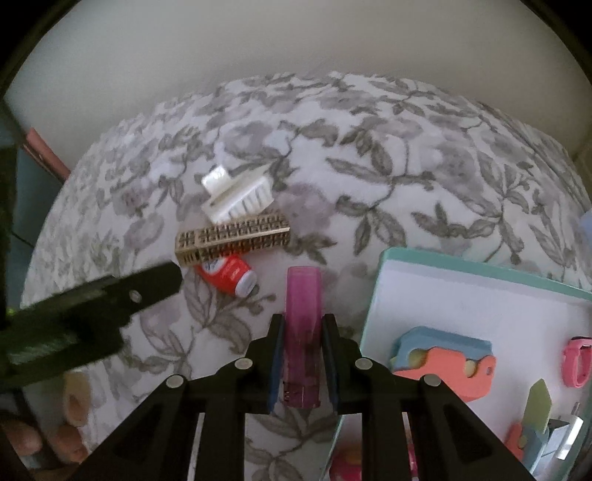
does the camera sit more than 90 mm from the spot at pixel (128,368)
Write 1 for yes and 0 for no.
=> 1
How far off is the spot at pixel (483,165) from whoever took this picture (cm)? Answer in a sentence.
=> The spot at pixel (483,165) has a depth from the camera of 15.6 cm.
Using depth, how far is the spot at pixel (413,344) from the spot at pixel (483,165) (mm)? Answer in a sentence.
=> The spot at pixel (483,165) lies at a distance from the spot at pixel (413,344) of about 191 mm.
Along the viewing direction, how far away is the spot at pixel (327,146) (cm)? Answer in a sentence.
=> The z-distance from the camera to the spot at pixel (327,146) is 19.3 cm.
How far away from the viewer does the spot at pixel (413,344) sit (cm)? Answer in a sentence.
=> The distance from the camera to the spot at pixel (413,344) is 10.7 cm.
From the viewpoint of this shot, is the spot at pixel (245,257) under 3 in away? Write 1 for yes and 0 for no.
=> 0
